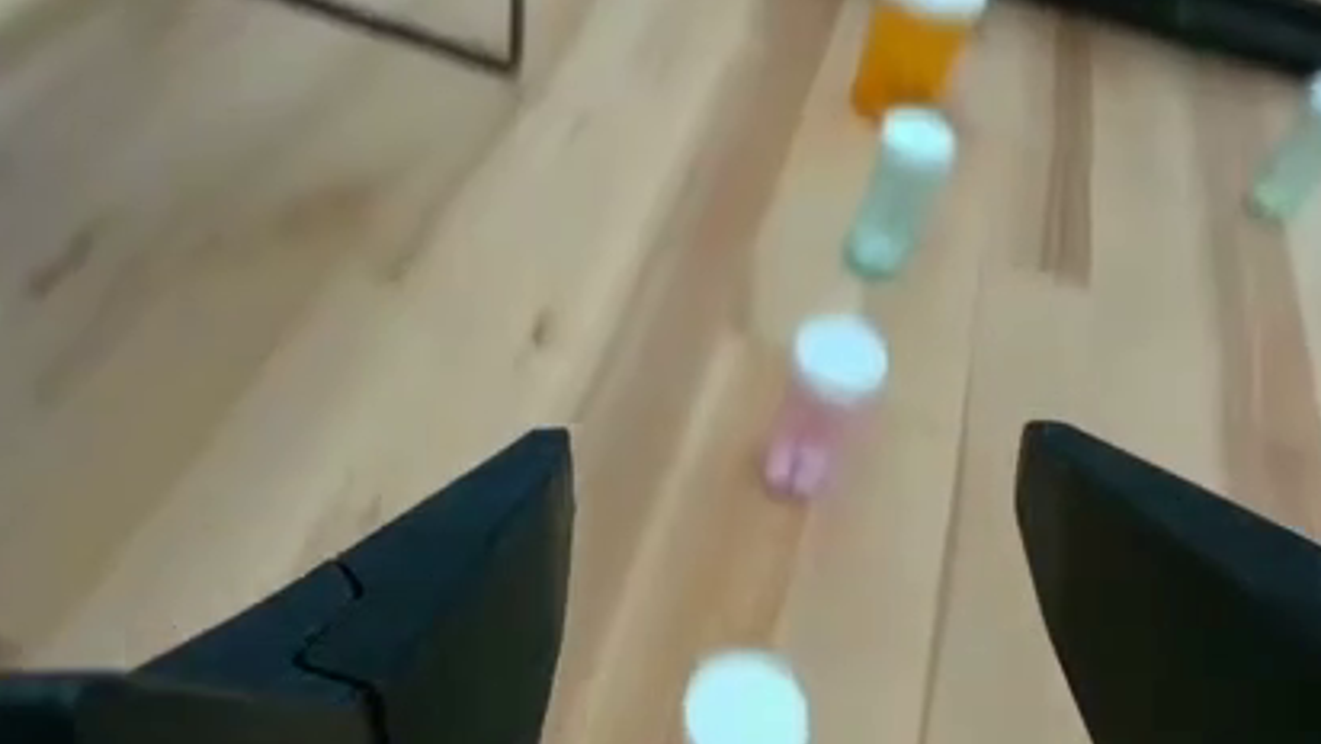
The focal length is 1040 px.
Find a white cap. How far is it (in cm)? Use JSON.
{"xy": [742, 700], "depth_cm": 21.6}
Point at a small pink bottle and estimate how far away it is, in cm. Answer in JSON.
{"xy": [835, 357], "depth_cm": 28.6}
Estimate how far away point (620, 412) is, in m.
0.34
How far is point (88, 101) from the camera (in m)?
0.40
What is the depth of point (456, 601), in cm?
7.1
